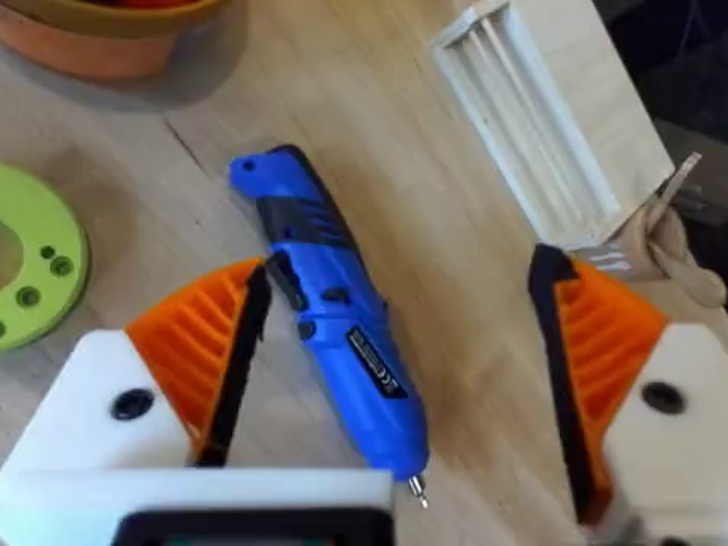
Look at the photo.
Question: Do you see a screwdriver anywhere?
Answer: yes

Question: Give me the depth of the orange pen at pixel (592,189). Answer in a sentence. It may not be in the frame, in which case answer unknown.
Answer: unknown

